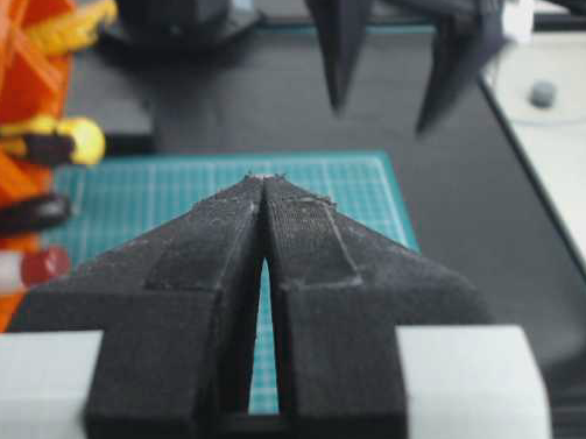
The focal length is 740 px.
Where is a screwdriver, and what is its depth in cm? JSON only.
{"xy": [49, 141], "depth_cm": 37.6}
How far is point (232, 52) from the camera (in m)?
0.758
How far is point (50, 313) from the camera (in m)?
0.077
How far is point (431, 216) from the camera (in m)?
0.599
